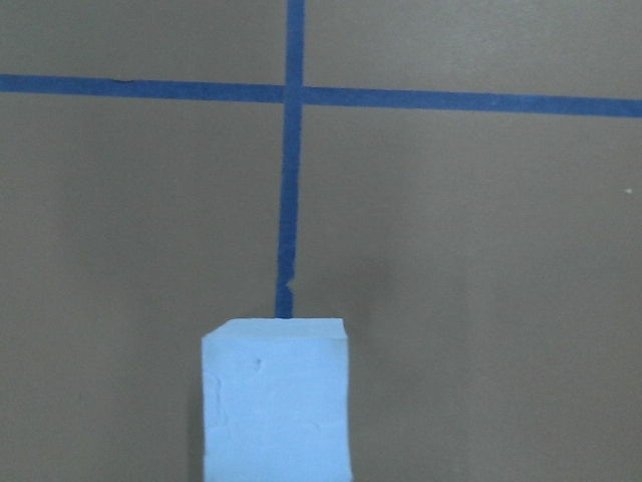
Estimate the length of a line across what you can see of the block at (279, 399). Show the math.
Real size ~ 5.6 cm
Opposite edges: (202, 401), (346, 399)
Size in the image = sqrt((346 - 202)**2 + (401 - 399)**2) = 144 px
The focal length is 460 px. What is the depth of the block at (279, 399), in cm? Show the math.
Distance from the camera = focal length * real size / size in the image = 460 * 5.6 / 144 = 17.9 cm
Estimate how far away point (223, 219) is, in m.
0.246
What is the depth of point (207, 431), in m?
0.180
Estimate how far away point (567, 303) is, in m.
0.241
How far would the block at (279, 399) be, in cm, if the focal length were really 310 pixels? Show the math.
Distance from the camera = focal length * real size / size in the image = 310 * 5.6 / 144 = 12.1 cm
